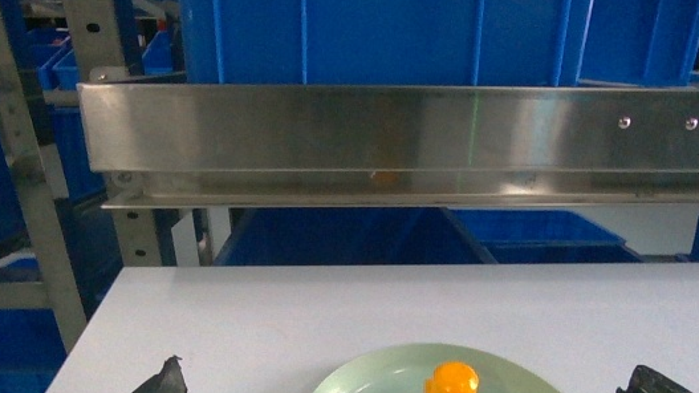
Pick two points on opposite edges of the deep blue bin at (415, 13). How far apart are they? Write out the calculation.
Actual size ≈ 30.6 cm
Opposite edges: (182, 13), (588, 13)
Apparent size = 588 - 182 = 406 px
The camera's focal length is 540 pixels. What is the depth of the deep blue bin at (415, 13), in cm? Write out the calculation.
Distance from the camera = focal length * actual size / apparent size = 540 * 30.6 / 406 = 40.7 cm
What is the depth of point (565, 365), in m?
0.40
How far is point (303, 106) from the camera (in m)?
0.42
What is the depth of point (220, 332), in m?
0.43
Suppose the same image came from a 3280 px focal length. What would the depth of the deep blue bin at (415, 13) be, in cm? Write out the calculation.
Distance from the camera = focal length * actual size / apparent size = 3280 * 30.6 / 406 = 247.2 cm
